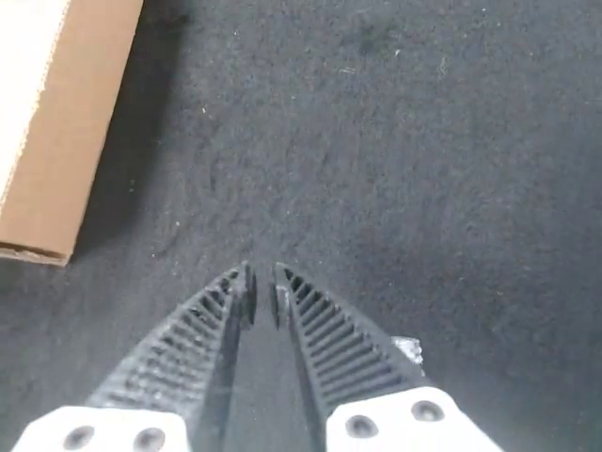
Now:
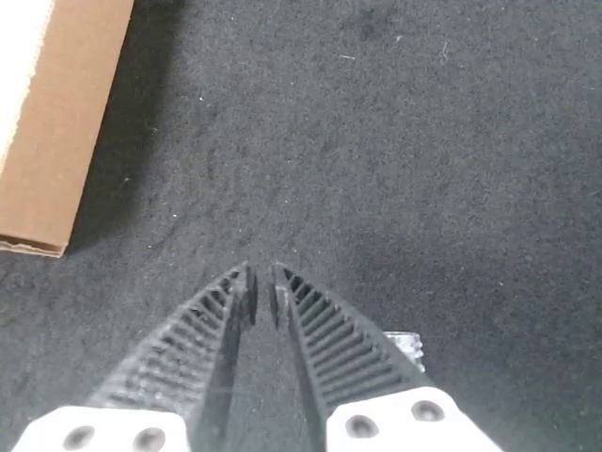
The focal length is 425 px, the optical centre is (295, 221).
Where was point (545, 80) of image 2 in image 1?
[540, 94]
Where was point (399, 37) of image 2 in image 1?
[397, 52]
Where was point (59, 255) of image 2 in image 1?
[64, 263]
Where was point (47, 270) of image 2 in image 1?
[51, 278]
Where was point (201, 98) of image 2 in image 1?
[204, 111]
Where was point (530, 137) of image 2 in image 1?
[527, 149]
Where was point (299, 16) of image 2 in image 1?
[300, 32]
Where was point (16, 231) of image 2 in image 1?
[22, 239]
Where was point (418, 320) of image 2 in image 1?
[417, 329]
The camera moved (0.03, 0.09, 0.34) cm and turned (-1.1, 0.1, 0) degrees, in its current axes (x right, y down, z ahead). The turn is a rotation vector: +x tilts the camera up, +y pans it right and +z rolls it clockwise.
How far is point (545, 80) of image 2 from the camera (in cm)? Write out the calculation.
Match in image 1: (540, 94)
Lens distortion: small
Without the rotation = (540, 94) rotated by (1.1, -0.1, 0) degrees = (540, 85)
Shift in x = 540 - 545 = -5 px, too small to triangulate
Depth ≈ 18.4 cm
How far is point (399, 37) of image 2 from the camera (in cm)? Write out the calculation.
Match in image 1: (397, 52)
Lens distortion: small
Without the rotation = (397, 52) rotated by (1.1, -0.1, 0) degrees = (397, 43)
Shift in y = 43 - 37 = 6 px, too small to triangulate
Depth ≈ 19.3 cm
